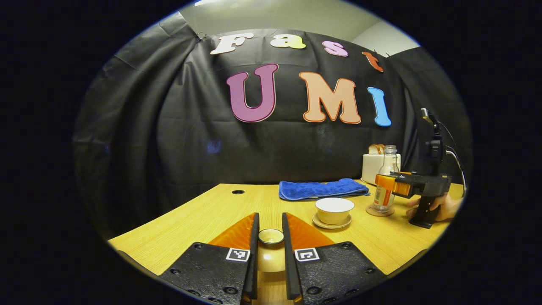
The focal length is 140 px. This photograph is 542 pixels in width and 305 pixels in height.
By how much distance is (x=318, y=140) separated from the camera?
60.2 cm

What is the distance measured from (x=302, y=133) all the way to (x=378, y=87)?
64.5 cm

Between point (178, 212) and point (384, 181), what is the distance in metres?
0.515

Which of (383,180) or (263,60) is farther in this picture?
(263,60)

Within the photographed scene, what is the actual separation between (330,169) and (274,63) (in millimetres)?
676

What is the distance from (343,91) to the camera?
555 mm

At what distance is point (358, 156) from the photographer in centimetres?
61.2

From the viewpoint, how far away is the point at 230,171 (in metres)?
0.638

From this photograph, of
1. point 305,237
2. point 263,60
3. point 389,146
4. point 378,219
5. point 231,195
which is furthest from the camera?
point 263,60

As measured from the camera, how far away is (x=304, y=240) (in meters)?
0.086

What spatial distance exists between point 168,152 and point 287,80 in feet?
2.182

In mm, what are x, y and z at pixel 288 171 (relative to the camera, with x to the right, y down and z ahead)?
(66, 88, 640)

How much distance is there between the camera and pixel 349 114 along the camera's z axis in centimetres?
57.5

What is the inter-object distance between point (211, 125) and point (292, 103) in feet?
1.295

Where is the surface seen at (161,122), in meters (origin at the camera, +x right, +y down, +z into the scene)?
(-0.508, -0.168, 0.447)

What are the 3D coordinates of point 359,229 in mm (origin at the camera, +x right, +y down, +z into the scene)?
(173, 171, 197)

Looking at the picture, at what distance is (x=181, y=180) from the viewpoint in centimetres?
52.0

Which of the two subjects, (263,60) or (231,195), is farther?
(263,60)

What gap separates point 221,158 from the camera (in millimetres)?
624

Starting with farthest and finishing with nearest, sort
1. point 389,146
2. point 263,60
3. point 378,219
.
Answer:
1. point 263,60
2. point 389,146
3. point 378,219

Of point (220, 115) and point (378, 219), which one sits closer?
point (378, 219)

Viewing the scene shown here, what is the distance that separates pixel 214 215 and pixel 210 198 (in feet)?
0.504

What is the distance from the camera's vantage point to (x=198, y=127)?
0.573m
